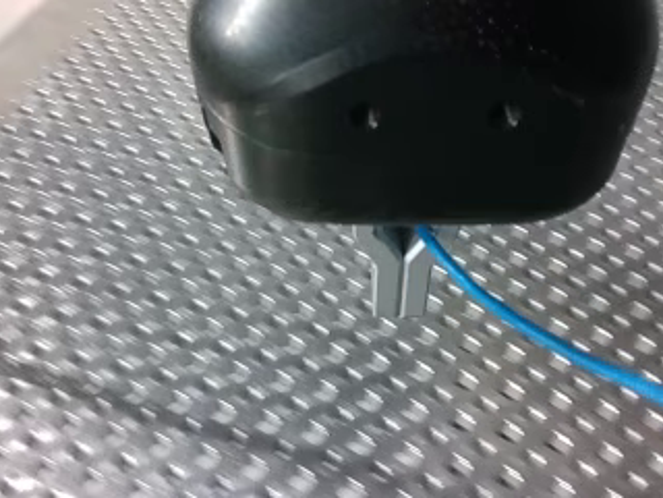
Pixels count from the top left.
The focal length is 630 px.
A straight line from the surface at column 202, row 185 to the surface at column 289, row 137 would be 29.1 centimetres long.
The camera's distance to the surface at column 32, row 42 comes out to 46.6 centimetres.
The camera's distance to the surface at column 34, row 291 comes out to 31.2 centimetres.
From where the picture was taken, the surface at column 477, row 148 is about 8.3 centimetres away.
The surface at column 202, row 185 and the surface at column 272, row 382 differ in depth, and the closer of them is the surface at column 272, row 382.
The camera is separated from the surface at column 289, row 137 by 8.3 centimetres.
